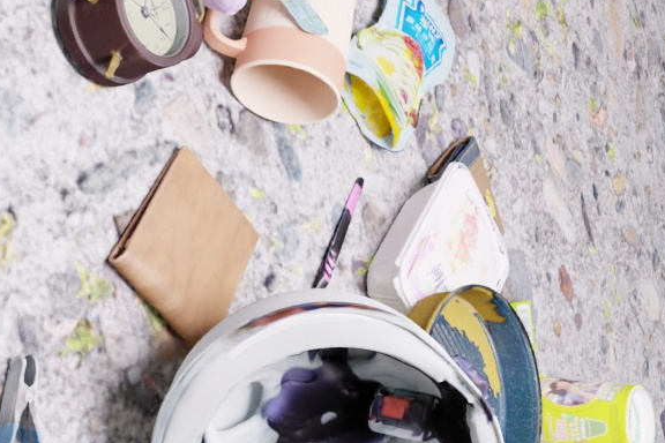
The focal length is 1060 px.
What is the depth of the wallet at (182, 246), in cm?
74.7
